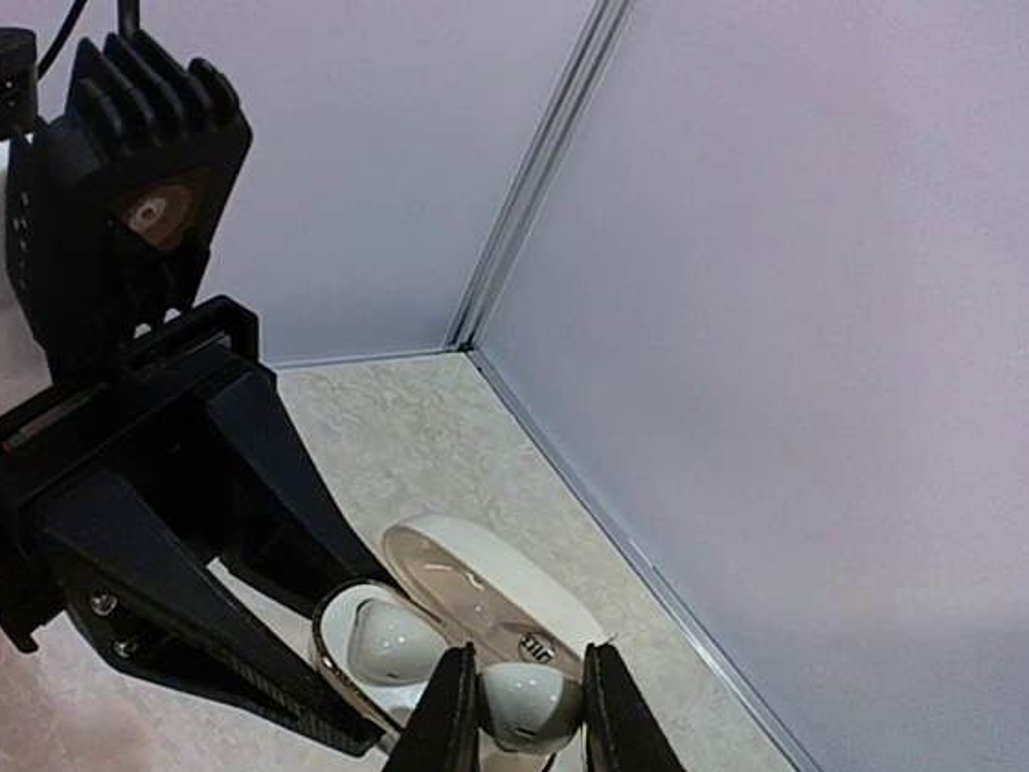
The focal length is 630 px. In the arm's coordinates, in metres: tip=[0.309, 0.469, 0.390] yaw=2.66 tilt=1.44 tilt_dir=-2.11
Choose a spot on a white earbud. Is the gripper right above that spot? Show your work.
White earbud: pixel (397, 647)
Where the gripper would land: (528, 673)
Gap right in the picture ≈ -0.020 m
Gap up in the picture ≈ 0.006 m
Picture right, in the arm's axes = (cos(yaw), sin(yaw)) = (cos(2.66), sin(2.66)) = (-0.886, 0.463)
Picture up, in the arm's axes = (-sin(yaw), cos(yaw)) = (-0.463, -0.886)
Move = gap right × picture right + gap up × picture up = -0.020 × (-0.886, 0.463) + 0.006 × (-0.463, -0.886) = (0.015, -0.015) m
Target = tip + move = (0.309, 0.469) + (0.015, -0.015) = (0.324, 0.454) m
Distance to move = √(0.015² + (-0.015)²) = 0.021 m
Lined up (within 0.02 m)? 0.021 ≥ 0.02, so no
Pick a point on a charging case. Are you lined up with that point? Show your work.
Charging case: pixel (467, 581)
Where the gripper would land: (528, 673)
Gap right in the picture ≈ -0.011 m
Gap up in the picture ≈ 0.017 m
Picture right, in the arm's axes = (cos(yaw), sin(yaw)) = (cos(2.66), sin(2.66)) = (-0.886, 0.463)
Picture up, in the arm's axes = (-sin(yaw), cos(yaw)) = (-0.463, -0.886)
Move = gap right × picture right + gap up × picture up = -0.011 × (-0.886, 0.463) + 0.017 × (-0.463, -0.886) = (0.002, -0.020) m
Target = tip + move = (0.309, 0.469) + (0.002, -0.020) = (0.311, 0.449) m
Distance to move = √(0.002² + (-0.020)²) = 0.02010 m
Lined up (within 0.02 m)? 0.02010 ≥ 0.02, so no
